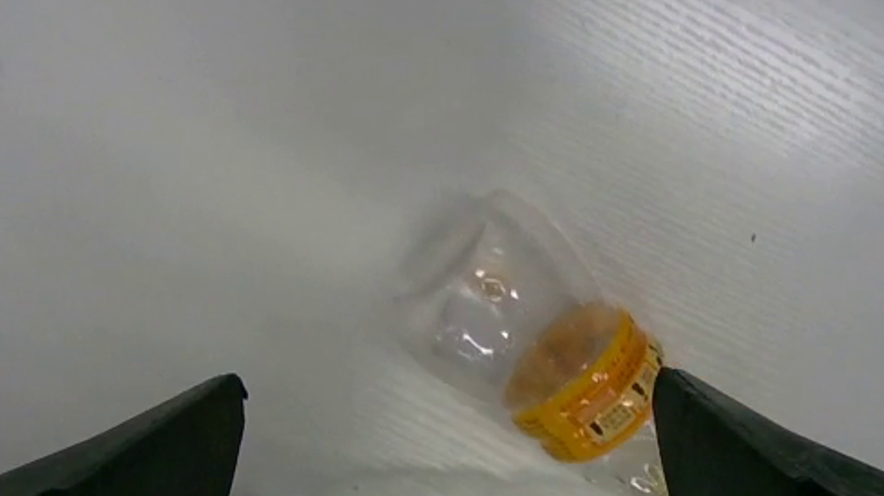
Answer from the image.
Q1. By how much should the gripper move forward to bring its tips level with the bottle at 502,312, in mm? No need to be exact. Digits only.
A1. 93

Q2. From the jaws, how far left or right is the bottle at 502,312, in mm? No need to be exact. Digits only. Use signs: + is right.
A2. 17

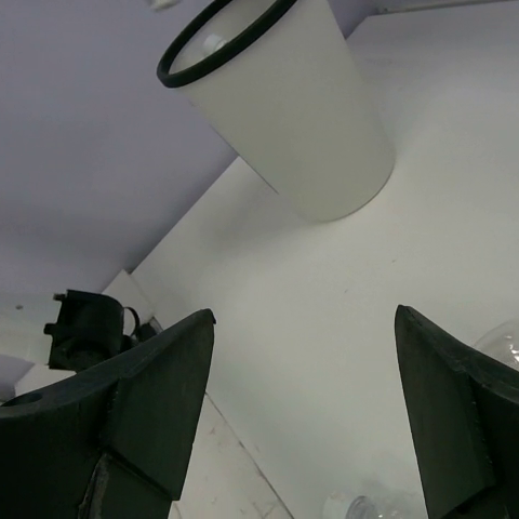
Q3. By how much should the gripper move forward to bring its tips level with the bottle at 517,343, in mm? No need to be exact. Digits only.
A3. 63

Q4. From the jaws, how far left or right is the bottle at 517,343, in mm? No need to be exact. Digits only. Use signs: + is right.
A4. 141

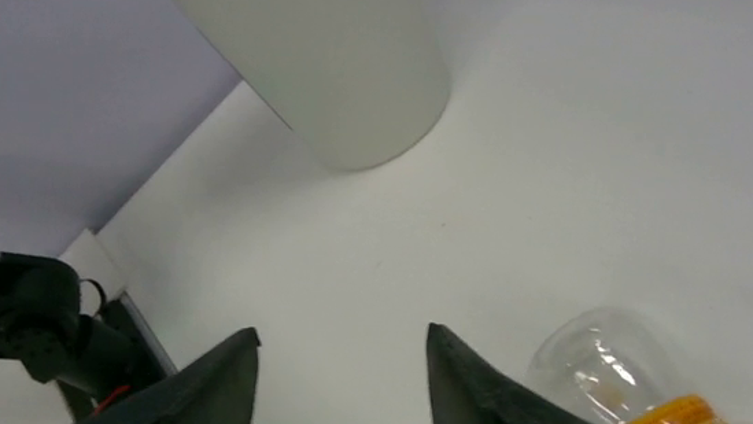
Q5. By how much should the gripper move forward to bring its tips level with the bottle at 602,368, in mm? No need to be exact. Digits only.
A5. 53

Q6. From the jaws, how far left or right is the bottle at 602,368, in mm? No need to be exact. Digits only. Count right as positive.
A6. 126

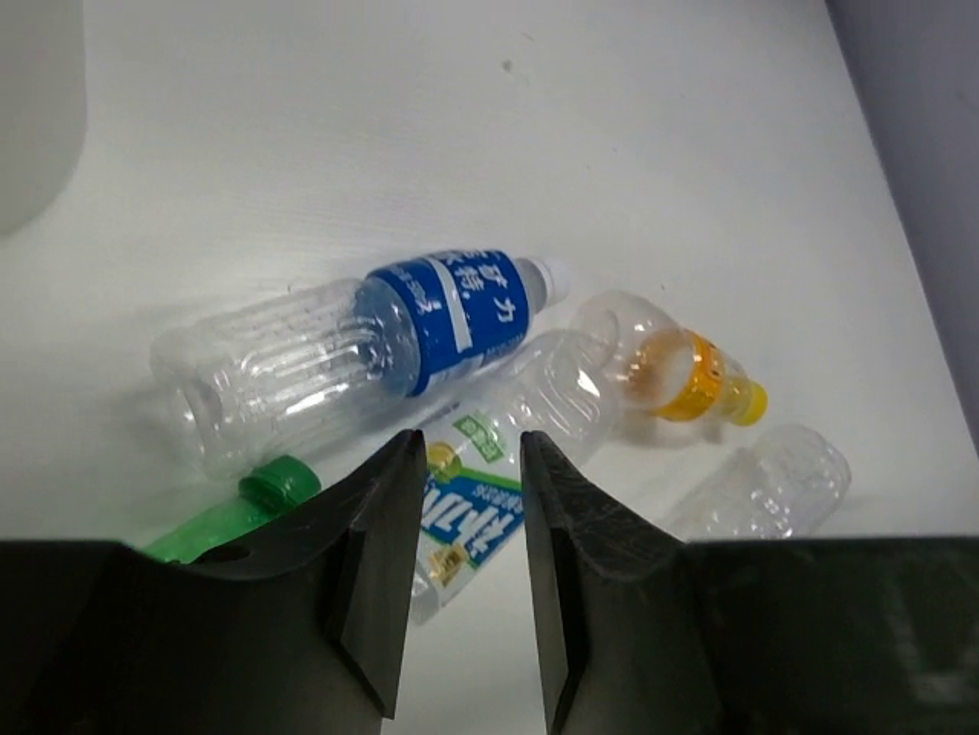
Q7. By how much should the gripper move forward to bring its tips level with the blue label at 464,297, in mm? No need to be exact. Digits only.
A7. 117

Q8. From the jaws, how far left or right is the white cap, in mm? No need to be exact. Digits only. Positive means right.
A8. 41

